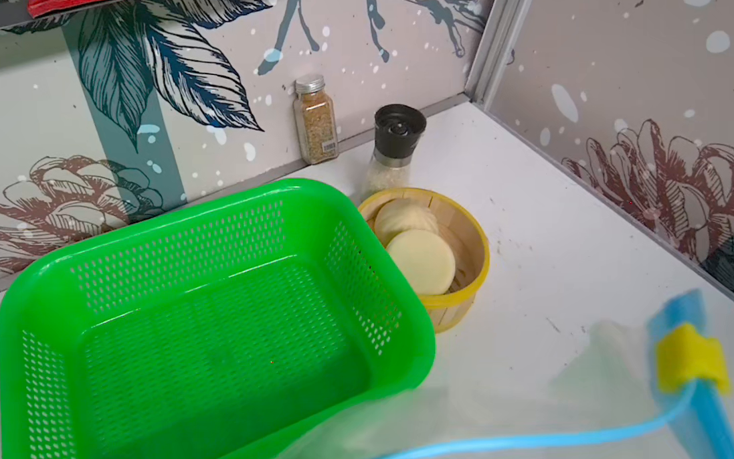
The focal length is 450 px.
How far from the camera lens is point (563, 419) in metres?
0.507

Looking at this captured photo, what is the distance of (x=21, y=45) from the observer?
0.408 m

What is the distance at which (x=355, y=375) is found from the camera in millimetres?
492

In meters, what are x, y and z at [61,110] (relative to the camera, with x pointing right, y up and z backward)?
(-0.350, 0.130, -0.467)

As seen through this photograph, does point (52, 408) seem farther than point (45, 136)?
No

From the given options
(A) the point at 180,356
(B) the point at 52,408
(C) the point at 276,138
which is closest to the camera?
(B) the point at 52,408

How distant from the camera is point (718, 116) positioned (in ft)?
2.212

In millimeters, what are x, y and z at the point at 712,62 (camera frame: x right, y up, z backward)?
(408, 187, -659)

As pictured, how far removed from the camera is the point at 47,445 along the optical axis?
33.3 cm

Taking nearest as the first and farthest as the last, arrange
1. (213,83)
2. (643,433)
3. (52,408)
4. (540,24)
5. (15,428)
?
(15,428) → (52,408) → (643,433) → (213,83) → (540,24)

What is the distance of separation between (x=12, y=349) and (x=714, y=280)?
0.876 metres

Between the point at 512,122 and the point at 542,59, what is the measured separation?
0.383ft

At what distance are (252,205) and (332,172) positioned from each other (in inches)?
8.32

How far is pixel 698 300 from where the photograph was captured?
2.107 ft

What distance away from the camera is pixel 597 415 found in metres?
0.517

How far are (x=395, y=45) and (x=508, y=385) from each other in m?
0.510

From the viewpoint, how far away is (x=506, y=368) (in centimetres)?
53.4

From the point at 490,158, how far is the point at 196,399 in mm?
559

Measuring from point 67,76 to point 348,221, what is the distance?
13.69 inches

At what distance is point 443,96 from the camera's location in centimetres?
90.8

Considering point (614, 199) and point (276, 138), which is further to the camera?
point (614, 199)

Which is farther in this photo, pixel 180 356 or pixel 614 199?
pixel 614 199

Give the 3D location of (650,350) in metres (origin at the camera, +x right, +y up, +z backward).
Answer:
(0.311, -0.132, -0.580)
